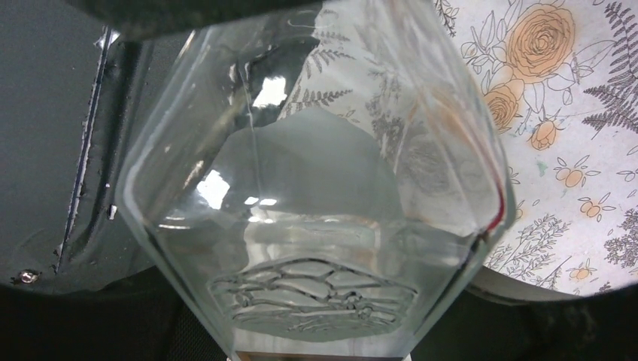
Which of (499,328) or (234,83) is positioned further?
(234,83)

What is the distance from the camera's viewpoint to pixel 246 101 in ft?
0.60

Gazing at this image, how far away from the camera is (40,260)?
213mm

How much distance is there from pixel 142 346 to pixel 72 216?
0.616 feet

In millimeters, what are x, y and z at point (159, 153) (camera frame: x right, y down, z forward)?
(-95, -18, 189)

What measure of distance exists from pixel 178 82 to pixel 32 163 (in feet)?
0.33

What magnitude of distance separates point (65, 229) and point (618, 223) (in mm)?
389

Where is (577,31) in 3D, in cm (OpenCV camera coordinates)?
(14.3, -8.6, 18.1)

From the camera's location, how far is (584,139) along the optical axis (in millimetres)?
209

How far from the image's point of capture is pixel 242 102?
0.603 feet

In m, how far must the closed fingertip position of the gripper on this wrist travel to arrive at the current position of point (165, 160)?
0.10

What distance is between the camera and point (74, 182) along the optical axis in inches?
7.59

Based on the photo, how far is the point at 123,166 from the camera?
0.632 ft

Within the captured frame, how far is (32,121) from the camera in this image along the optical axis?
0.578ft

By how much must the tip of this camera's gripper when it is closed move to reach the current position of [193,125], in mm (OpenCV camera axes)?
(-72, -52, 36)

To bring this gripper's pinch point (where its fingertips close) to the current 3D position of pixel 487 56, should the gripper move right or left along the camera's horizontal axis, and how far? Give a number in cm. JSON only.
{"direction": "right", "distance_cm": 9.5}

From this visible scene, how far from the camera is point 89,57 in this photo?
165 millimetres

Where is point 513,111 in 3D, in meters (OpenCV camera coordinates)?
(0.117, -0.045, 0.198)

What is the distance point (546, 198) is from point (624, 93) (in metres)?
0.08

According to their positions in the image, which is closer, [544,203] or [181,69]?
[181,69]

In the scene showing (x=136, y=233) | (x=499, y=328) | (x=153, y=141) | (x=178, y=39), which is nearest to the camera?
(x=499, y=328)

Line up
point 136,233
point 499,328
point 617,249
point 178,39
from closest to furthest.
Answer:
1. point 499,328
2. point 178,39
3. point 136,233
4. point 617,249

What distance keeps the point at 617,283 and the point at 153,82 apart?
37.7 cm

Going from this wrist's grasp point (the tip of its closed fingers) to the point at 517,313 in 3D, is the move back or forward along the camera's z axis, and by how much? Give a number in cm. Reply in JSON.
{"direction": "back", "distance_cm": 9.8}

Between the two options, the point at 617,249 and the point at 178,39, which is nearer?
the point at 178,39

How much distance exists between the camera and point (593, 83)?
0.19m
